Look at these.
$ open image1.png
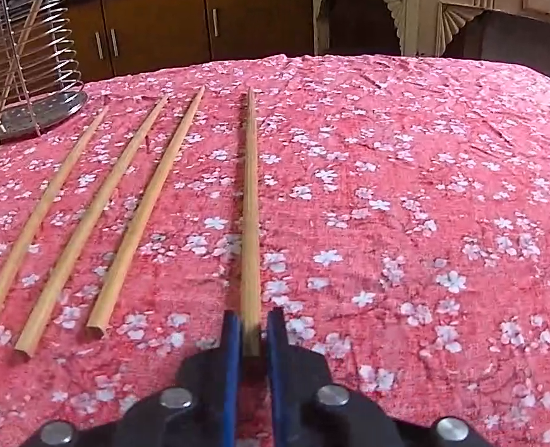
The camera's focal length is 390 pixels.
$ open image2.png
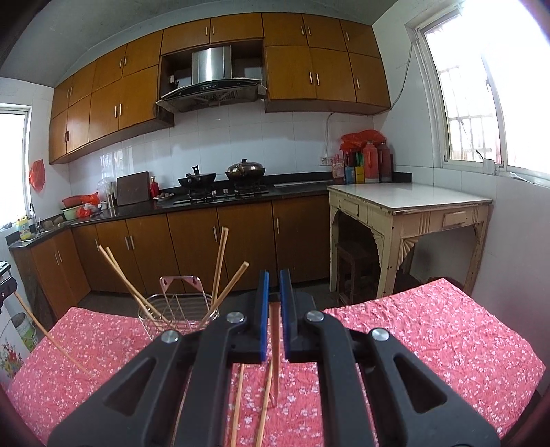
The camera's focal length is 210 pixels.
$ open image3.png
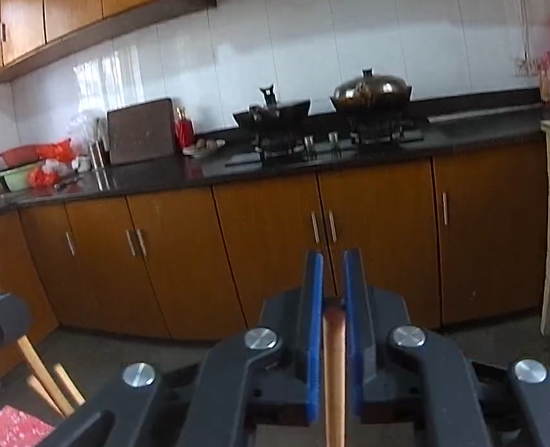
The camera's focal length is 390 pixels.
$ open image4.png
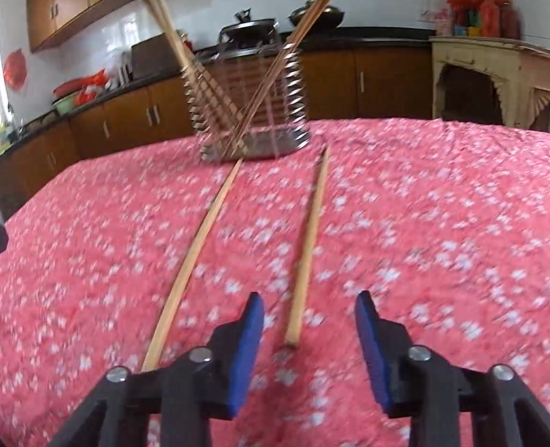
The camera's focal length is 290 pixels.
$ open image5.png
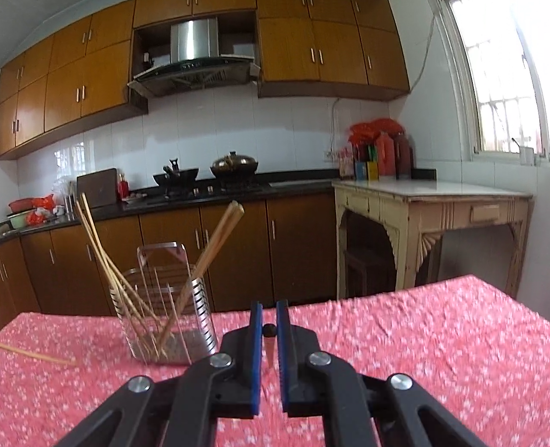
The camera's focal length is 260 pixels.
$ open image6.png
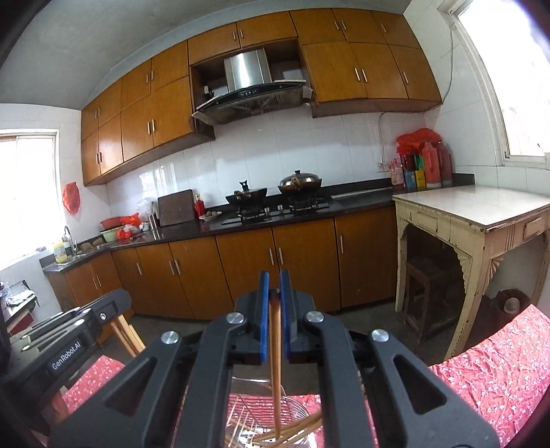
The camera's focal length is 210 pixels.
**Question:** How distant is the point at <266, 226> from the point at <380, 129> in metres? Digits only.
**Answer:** 1.311

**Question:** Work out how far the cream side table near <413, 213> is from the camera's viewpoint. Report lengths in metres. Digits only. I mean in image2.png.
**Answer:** 0.647

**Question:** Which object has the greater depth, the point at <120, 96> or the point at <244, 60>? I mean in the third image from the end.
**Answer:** point at <120, 96>

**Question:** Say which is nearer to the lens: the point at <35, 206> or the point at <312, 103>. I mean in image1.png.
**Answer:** point at <35, 206>

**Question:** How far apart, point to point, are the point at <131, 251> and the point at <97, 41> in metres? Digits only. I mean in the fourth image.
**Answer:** 2.534

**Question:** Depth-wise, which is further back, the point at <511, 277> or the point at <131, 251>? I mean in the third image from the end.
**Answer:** point at <131, 251>

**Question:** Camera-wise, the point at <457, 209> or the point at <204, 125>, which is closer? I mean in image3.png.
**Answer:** point at <457, 209>

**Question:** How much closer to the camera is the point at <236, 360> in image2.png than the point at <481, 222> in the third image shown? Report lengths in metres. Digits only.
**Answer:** 1.120

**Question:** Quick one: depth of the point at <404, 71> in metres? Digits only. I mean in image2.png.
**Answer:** 1.132

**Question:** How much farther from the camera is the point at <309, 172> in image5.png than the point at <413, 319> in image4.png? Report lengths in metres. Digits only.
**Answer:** 1.867

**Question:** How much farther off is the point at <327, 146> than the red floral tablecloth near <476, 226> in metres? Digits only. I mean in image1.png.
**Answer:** 0.067

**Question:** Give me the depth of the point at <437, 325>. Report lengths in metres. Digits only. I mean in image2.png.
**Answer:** 0.326

